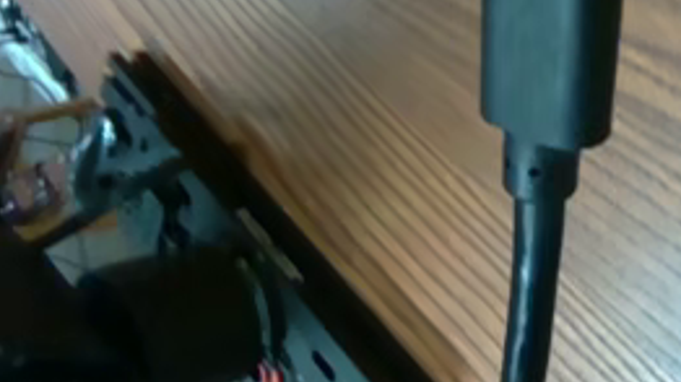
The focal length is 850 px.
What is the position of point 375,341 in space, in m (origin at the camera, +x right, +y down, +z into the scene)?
(0.016, 0.062, 0.353)

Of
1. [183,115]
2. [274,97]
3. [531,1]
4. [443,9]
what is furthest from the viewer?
[183,115]

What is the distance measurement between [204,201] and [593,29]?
33.5 centimetres

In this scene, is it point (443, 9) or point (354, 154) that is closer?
point (443, 9)

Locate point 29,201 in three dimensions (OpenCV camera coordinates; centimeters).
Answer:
(-73.8, 2.3, 227.4)

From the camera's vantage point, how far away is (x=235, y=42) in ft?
1.340

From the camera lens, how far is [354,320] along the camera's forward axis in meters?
0.359

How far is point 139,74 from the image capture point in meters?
0.459

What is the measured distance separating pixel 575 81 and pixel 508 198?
0.222 meters

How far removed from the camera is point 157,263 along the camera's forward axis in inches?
13.91

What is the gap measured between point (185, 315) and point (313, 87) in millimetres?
107

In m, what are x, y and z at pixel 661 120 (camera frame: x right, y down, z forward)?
(0.097, -0.021, 0.243)

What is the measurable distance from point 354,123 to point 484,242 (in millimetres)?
80

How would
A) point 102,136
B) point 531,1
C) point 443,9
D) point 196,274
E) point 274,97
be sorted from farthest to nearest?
point 102,136, point 274,97, point 196,274, point 443,9, point 531,1

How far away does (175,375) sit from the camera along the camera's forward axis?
13.06 inches

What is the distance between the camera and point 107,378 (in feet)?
0.997

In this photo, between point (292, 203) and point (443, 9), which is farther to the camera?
point (292, 203)

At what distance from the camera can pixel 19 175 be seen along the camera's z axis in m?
2.401

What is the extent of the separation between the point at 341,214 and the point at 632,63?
0.519ft

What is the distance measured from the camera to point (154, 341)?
1.075ft

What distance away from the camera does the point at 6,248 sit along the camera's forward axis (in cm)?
31.5

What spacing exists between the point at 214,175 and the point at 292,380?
0.100 meters
